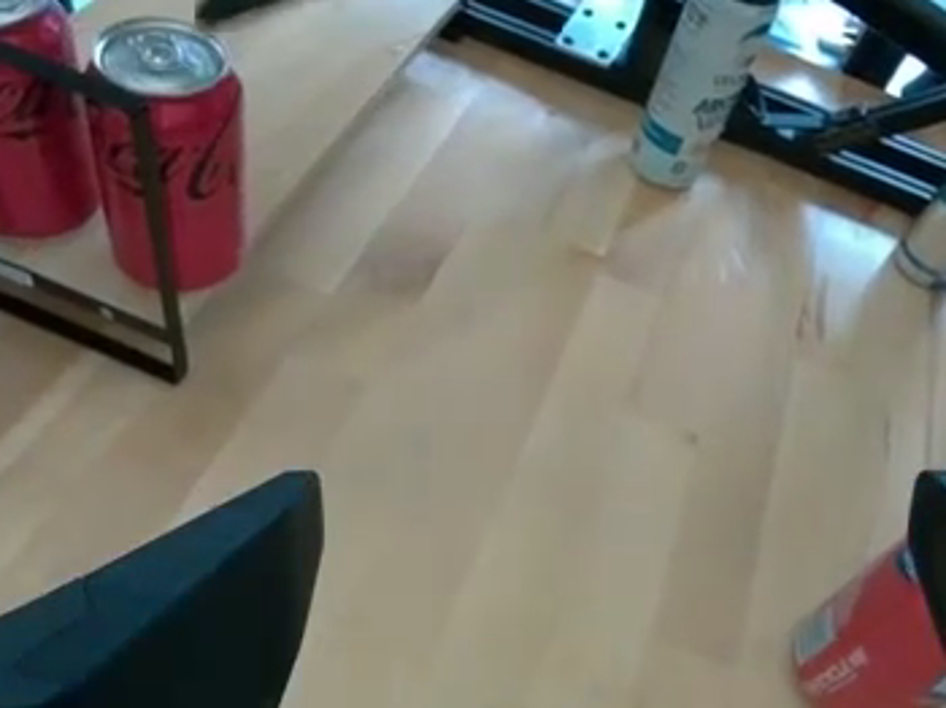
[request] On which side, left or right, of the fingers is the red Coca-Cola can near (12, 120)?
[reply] left
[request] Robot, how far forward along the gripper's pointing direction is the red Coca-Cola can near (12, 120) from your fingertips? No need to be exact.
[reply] approx. 30 cm
